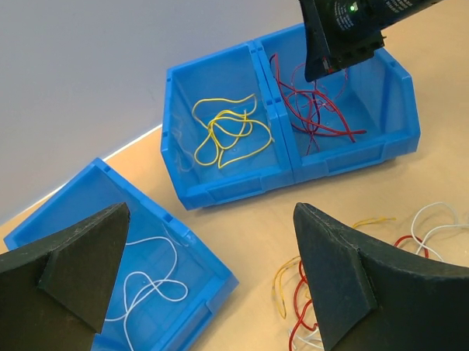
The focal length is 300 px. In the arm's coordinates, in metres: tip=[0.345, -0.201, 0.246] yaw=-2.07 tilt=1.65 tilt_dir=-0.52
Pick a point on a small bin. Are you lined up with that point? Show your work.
Small bin: pixel (376, 101)
Spot straight below the gripper: (284, 337)
Offset right in the picture ≈ 0.174 m
Offset up in the picture ≈ 0.268 m
Picture right, in the arm's axes = (cos(yaw), sin(yaw)) = (cos(-2.07), sin(-2.07)) = (-0.479, -0.878)
Picture up, in the arm's axes = (-sin(yaw), cos(yaw)) = (0.878, -0.479)
Move = offset right · picture right + offset up · picture up = 0.174 · (-0.479, -0.878) + 0.268 · (0.878, -0.479) = (0.152, -0.281) m
New position = tip + move = (0.345, -0.201) + (0.152, -0.281) = (0.497, -0.482) m
Distance to move = √(0.152² + (-0.281)²) = 0.319 m
Lined up (within 0.02 m)? 0.319 ≥ 0.02, so no
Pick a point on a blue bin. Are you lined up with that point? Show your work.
Blue bin: pixel (230, 73)
Spot straight below the gripper: (284, 337)
Offset right in the picture ≈ -0.023 m
Offset up in the picture ≈ 0.385 m
Picture right, in the arm's axes = (cos(yaw), sin(yaw)) = (cos(-2.07), sin(-2.07)) = (-0.479, -0.878)
Picture up, in the arm's axes = (-sin(yaw), cos(yaw)) = (0.878, -0.479)
Move = offset right · picture right + offset up · picture up = -0.023 · (-0.479, -0.878) + 0.385 · (0.878, -0.479) = (0.349, -0.164) m
New position = tip + move = (0.345, -0.201) + (0.349, -0.164) = (0.694, -0.365) m
Distance to move = √(0.349² + (-0.164)²) = 0.386 m
Lined up (within 0.02 m)? 0.386 ≥ 0.02, so no
